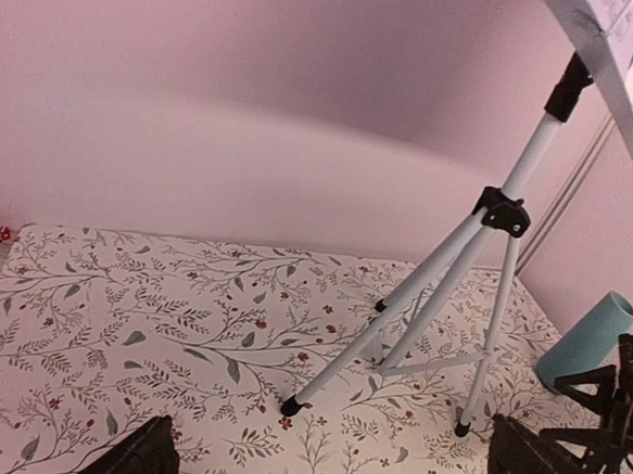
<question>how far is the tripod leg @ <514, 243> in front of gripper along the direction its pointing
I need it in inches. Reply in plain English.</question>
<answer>The approach-axis offset between the TCP and the tripod leg @ <514, 243> is 9.4 in.</answer>
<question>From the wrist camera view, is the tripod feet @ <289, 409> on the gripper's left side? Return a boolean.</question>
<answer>true</answer>
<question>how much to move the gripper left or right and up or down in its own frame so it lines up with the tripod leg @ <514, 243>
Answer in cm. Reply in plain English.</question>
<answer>In the gripper's frame, pointing the fingers straight at the tripod leg @ <514, 243> calls for a shift of 17.4 cm to the right and 4.3 cm down.</answer>
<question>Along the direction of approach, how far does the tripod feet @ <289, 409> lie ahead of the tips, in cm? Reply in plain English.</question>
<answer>The forward offset of the tripod feet @ <289, 409> from the gripper's fingertips along the gripper's pointing direction is 22.2 cm.</answer>
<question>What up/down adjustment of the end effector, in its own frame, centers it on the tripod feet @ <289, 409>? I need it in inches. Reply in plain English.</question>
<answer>The TCP, moving up or down in the gripper frame to center on the tripod feet @ <289, 409>, needs to go 9.6 in down.</answer>
